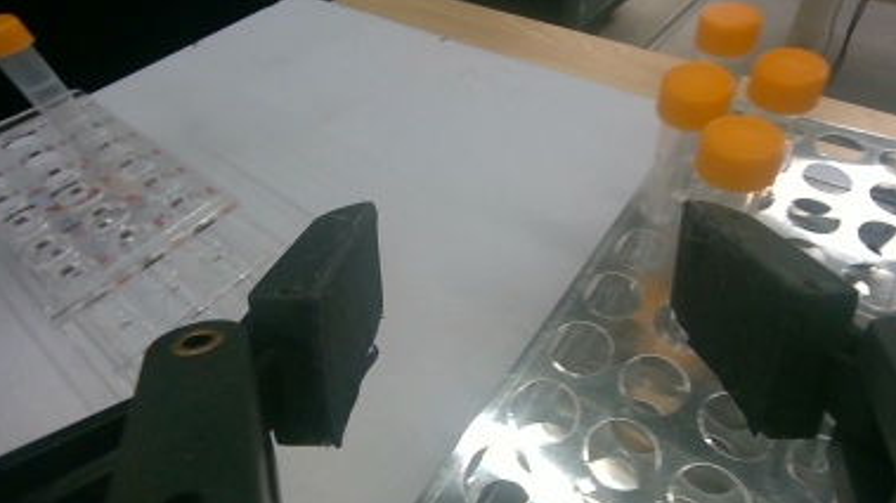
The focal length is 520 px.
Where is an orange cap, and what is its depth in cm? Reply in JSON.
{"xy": [741, 154], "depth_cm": 12.9}
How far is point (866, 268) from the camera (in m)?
0.17
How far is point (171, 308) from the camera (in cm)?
26.9
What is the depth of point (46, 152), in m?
0.25
